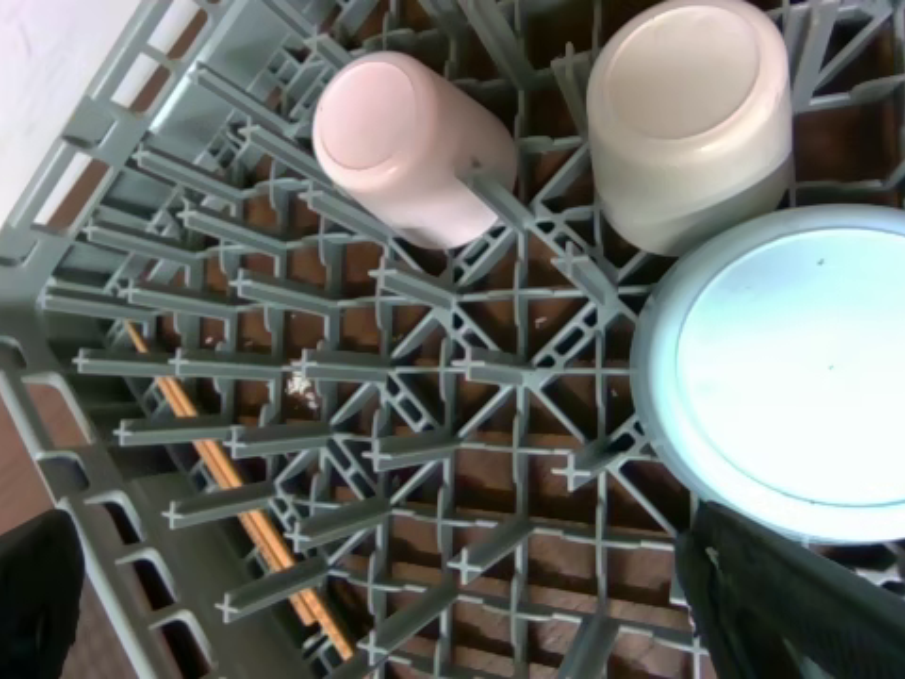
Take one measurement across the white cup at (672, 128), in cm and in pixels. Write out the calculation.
Real size: about 6.4 cm
Opposite edges: (591, 128), (790, 128)
Apparent size = 790 - 591 = 199 px
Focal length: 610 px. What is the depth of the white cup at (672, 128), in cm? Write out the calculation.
Distance from the camera = focal length * real size / apparent size = 610 * 6.4 / 199 = 19.6 cm
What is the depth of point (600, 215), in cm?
28.2
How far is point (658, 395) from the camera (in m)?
0.199
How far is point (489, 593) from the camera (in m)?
0.303
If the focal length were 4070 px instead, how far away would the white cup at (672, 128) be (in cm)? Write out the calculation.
Distance from the camera = focal length * real size / apparent size = 4070 * 6.4 / 199 = 130.9 cm
